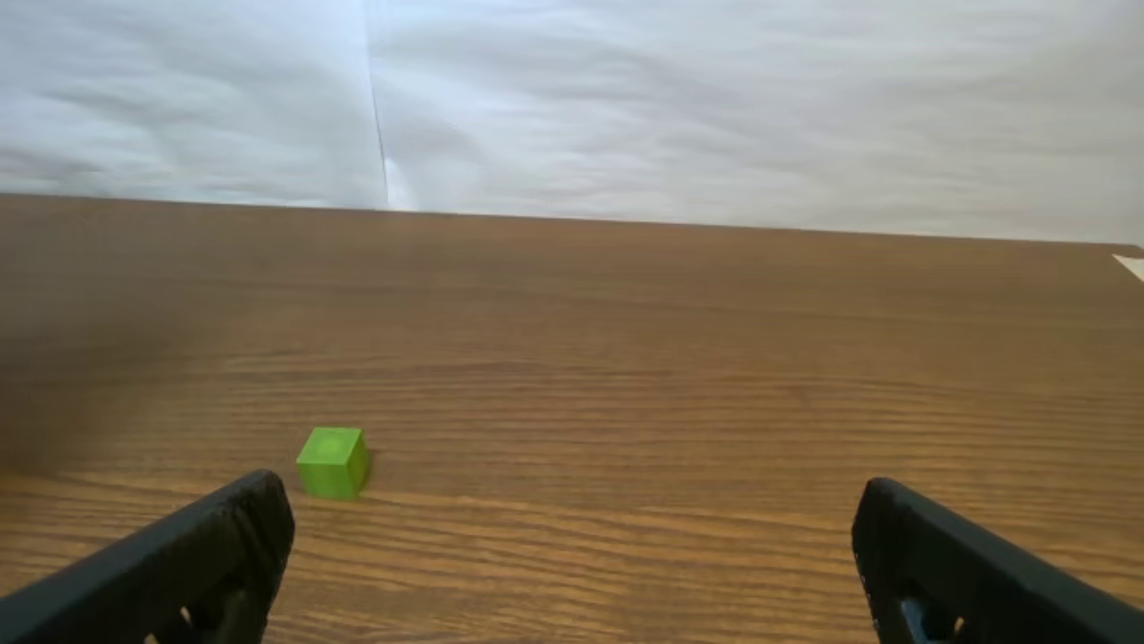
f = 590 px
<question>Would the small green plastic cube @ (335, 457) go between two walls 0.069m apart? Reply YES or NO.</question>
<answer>YES.</answer>
